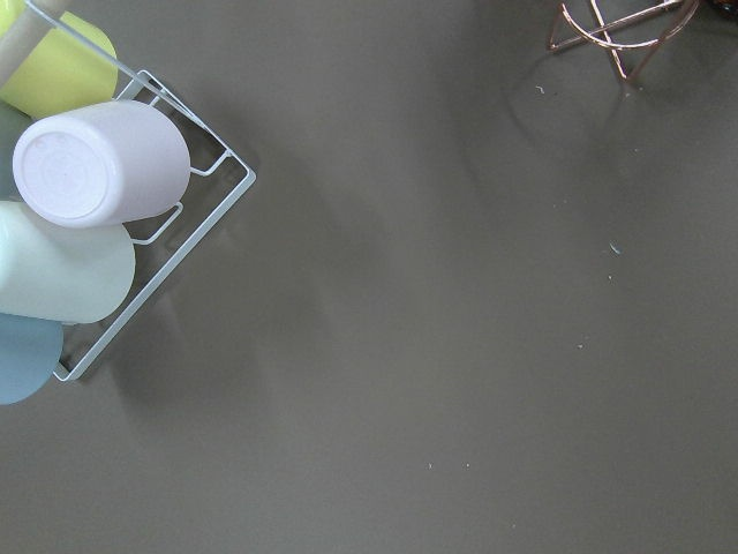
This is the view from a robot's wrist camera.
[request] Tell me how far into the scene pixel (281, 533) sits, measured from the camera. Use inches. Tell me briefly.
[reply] 16.0 in or so.
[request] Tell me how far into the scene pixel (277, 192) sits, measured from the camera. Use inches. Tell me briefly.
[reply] 16.6 in or so.
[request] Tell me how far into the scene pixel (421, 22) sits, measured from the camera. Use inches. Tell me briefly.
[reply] 16.2 in or so.
